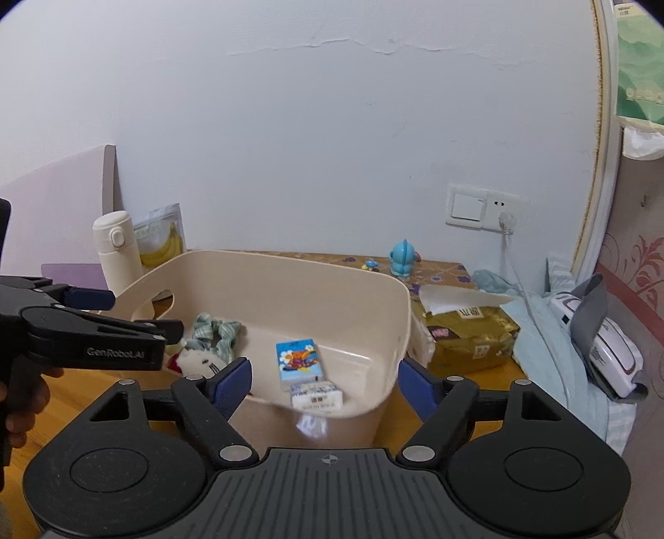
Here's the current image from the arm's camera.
Which is the more distant of the spot at column 455, row 373 and the spot at column 121, row 127?
spot at column 121, row 127
Estimate the distance that separates the plush @ column 199, row 360 and the gold bag @ column 469, row 340. Answer in meters. Round it. Just the number.
0.30
What's the distance between the spot at column 293, row 32 and the spot at column 121, row 127, in meters? Round it. Just the number.
0.45
Find the distance between the plush @ column 199, row 360 and the camera. Answer in meters. Round it. Just the number.
0.30
Estimate how far from the lens the spot at column 577, row 265 is. Answer in meters. Round it. Just the number.
0.61
Tell me the distance from the viewpoint to the gold bag @ column 469, row 340. Answer in meters. Round it. Just the number.
0.33
